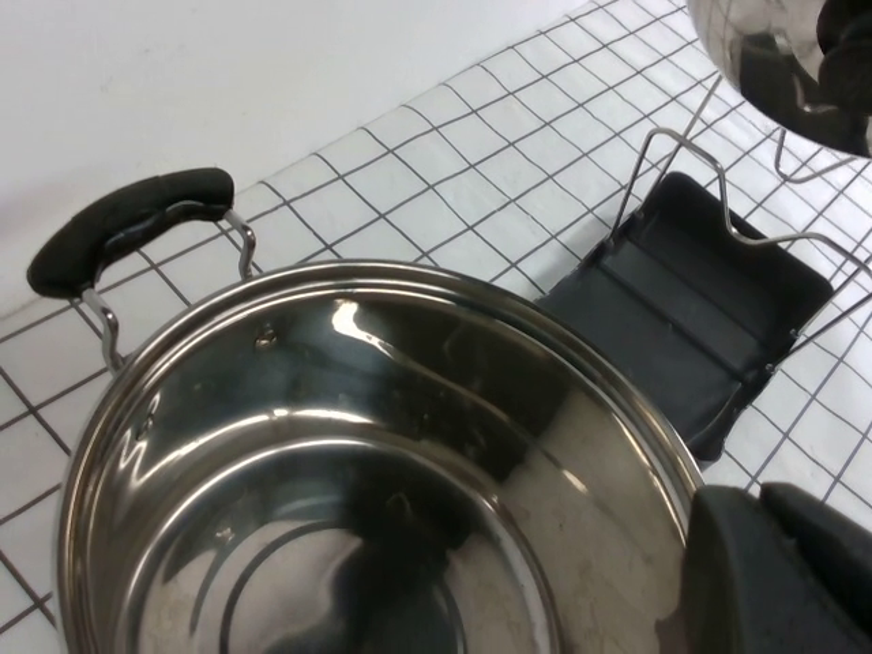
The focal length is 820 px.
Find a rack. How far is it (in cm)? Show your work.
Position in the image: (695, 301)
Edges: (625, 186), (794, 353)
Size in the image = √((794 - 625)² + (353 - 186)²) = 238 px
Actual size ≈ 16.7 cm
Distance from the camera = focal length · actual size / size in the image = 820 · 16.7 / 238 = 57.5 cm
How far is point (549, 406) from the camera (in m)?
0.352
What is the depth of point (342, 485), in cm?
38.7
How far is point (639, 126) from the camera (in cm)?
67.9
